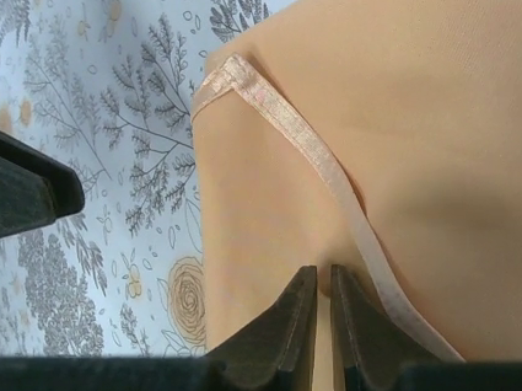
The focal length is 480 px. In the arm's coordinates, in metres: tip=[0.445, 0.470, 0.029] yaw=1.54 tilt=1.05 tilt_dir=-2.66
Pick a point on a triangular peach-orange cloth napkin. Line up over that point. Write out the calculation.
Triangular peach-orange cloth napkin: at (506, 82)
Going straight down, the gripper lands at: (330, 275)
Offset right in the picture ≈ 0.055 m
Offset up in the picture ≈ 0.051 m
Picture right, in the arm's axes = (cos(yaw), sin(yaw)) = (cos(1.54), sin(1.54)) = (0.031, 1.000)
Picture up, in the arm's axes = (-sin(yaw), cos(yaw)) = (-1.000, 0.031)
Move = offset right * picture right + offset up * picture up = 0.055 * (0.031, 1.000) + 0.051 * (-1.000, 0.031) = (-0.049, 0.057) m
Goal = tip + move = (0.445, 0.470) + (-0.049, 0.057) = (0.396, 0.527) m
Length of the move = sqrt((-0.049)^2 + 0.057^2) = 0.075 m
Lined up before moving (within 0.02 m)? 0.075 >= 0.02, so no
